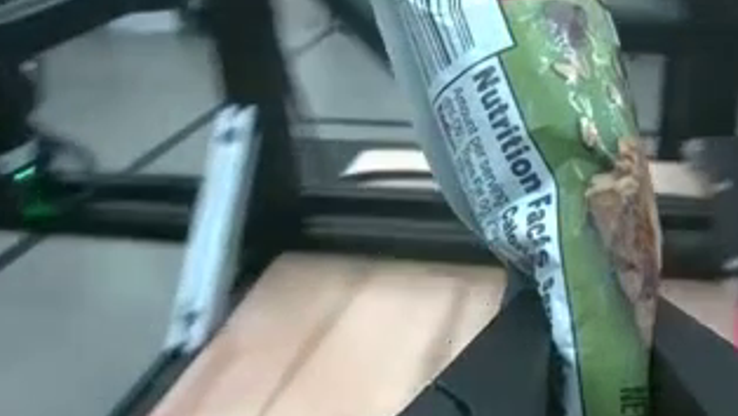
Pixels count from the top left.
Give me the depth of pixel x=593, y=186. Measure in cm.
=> 8.7
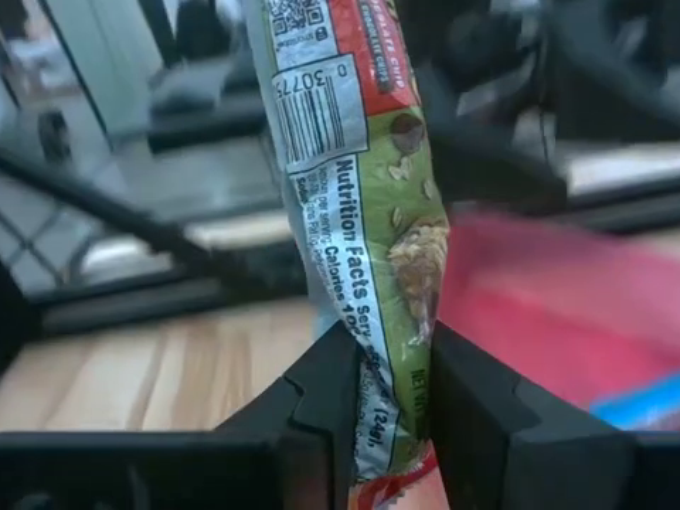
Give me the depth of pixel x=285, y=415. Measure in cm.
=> 6.2
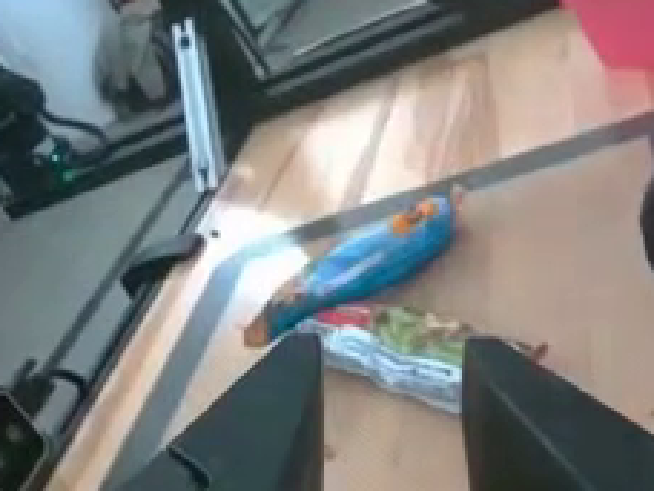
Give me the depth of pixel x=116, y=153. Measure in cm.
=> 90.7
